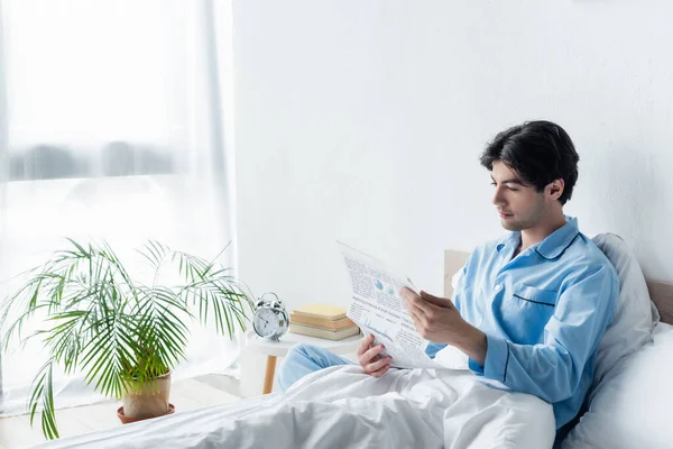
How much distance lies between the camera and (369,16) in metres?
2.52

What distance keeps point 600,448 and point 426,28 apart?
4.04ft

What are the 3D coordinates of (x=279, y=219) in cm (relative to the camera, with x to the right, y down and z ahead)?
(-20, -2, 299)

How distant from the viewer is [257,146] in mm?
3051

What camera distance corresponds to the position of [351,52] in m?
2.60

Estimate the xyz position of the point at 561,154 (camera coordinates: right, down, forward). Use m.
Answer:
(0.47, -0.15, 1.79)

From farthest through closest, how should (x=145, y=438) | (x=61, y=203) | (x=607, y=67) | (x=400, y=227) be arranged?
1. (x=61, y=203)
2. (x=400, y=227)
3. (x=607, y=67)
4. (x=145, y=438)

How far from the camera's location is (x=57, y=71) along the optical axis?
9.95 feet

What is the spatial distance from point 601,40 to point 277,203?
140 centimetres

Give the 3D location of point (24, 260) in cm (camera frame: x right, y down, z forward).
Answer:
(-111, 13, 301)

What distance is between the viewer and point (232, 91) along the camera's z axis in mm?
3359

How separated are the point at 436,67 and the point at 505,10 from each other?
0.27 m

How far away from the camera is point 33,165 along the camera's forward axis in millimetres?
3006

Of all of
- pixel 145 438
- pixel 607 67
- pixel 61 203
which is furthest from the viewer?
pixel 61 203

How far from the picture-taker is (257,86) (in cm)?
303

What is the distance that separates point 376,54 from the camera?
8.23ft

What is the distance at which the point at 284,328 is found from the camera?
2.52 m

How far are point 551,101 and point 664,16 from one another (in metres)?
0.34

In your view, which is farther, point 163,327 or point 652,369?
point 163,327

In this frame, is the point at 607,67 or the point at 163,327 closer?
the point at 607,67

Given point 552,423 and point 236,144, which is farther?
point 236,144

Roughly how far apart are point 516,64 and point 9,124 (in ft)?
5.88

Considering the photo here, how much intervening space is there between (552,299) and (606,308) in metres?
0.11
